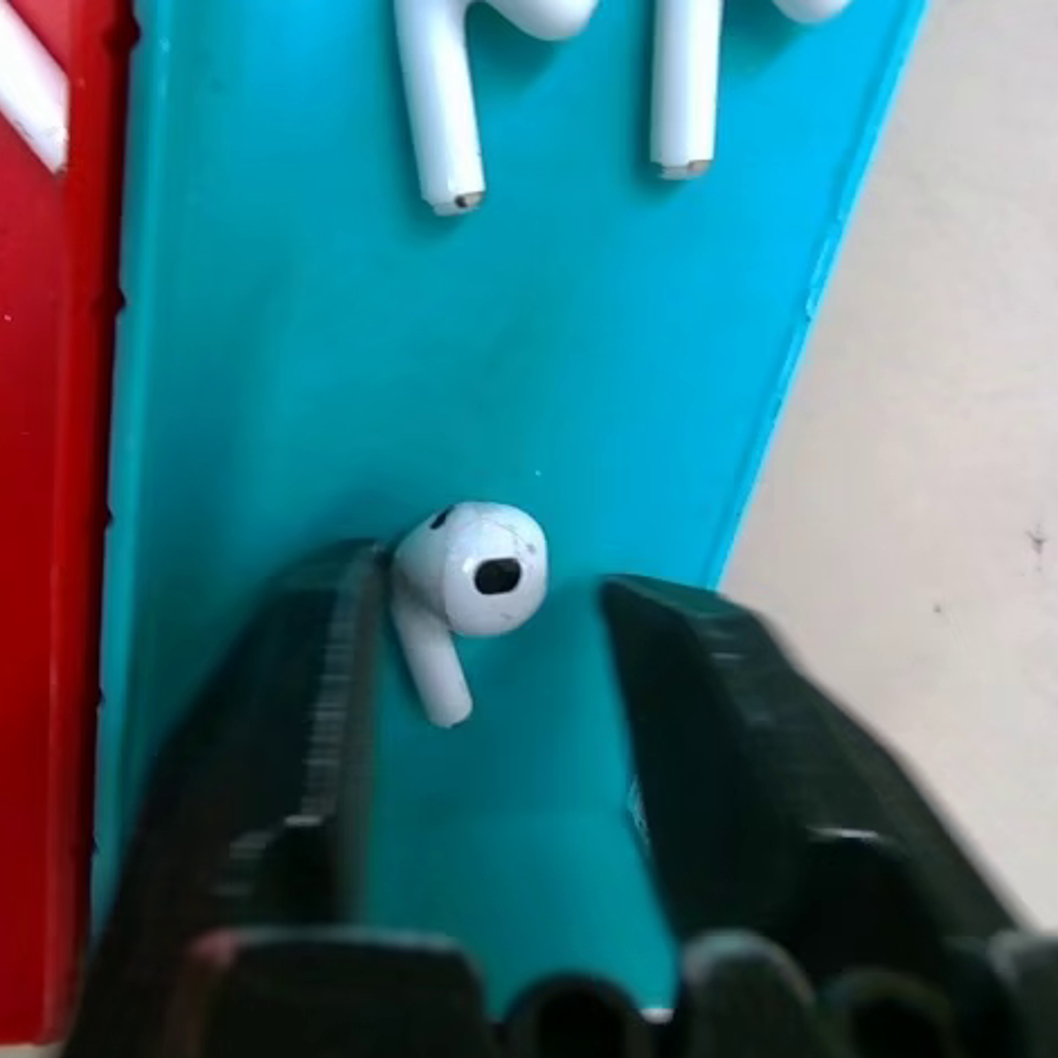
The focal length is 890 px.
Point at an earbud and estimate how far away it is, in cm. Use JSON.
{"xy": [469, 572], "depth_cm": 9.0}
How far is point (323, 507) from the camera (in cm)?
9.6
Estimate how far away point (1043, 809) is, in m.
0.156
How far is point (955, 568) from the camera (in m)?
0.130
